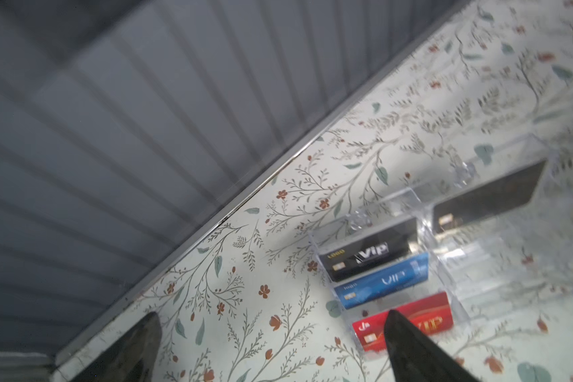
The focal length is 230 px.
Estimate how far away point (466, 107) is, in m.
0.33
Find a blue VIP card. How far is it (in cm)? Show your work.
Pixel: (408, 273)
Edges: (339, 299), (428, 265)
Span in the image = √((428 - 339)² + (299 - 265)²) = 95 px
Real span ≈ 8.5 cm
Depth = focal length × real span / span in the image = 230 × 8.5 / 95 = 20.6 cm
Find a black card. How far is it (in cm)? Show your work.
Pixel: (383, 247)
Edges: (326, 269), (416, 233)
Span in the image = √((416 - 326)² + (269 - 233)²) = 97 px
Real span ≈ 8.4 cm
Depth = focal length × real span / span in the image = 230 × 8.4 / 97 = 19.9 cm
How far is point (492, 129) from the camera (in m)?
0.29
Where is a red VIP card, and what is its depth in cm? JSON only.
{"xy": [428, 312], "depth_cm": 20.2}
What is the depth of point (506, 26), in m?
0.37
